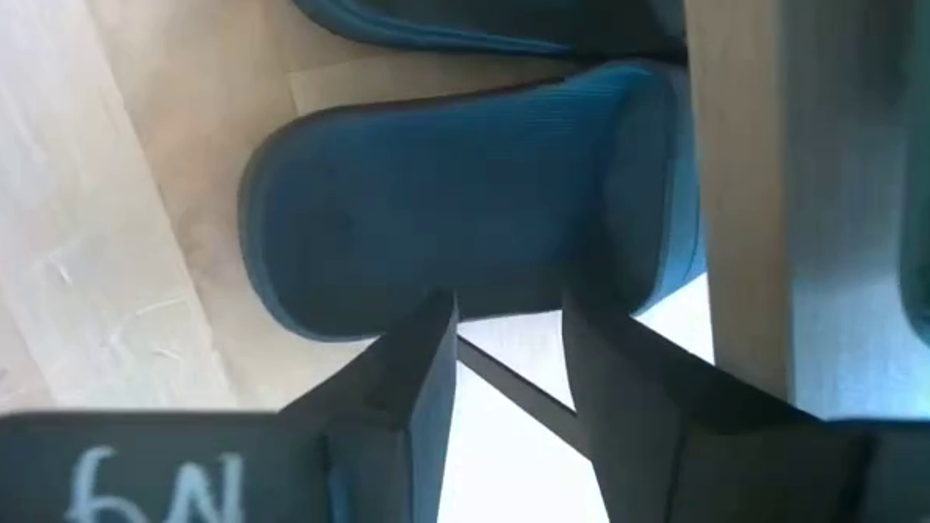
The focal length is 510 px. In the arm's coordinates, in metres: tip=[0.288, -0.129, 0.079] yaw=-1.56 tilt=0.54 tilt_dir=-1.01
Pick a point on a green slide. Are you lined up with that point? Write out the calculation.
Green slide: at (462, 226)
Going straight down, the gripper lands at: (400, 279)
Gap right in the image ≈ 0.022 m
Gap up in the image ≈ 0.018 m
Image right, in the arm's axes = (cos(yaw), sin(yaw)) = (cos(-1.56), sin(-1.56)) = (0.011, -1.000)
Image up, in the arm's axes = (-sin(yaw), cos(yaw)) = (1.000, 0.011)
Move = gap right · image right + gap up · image up = 0.022 · (0.011, -1.000) + 0.018 · (1.000, 0.011) = (0.018, -0.022) m
Target = tip + move = (0.288, -0.129) + (0.018, -0.022) = (0.306, -0.151) m
Distance to move = √(0.018² + (-0.022)²) = 0.028 m
Lined up (within 0.02 m)? 0.028 ≥ 0.02, so no
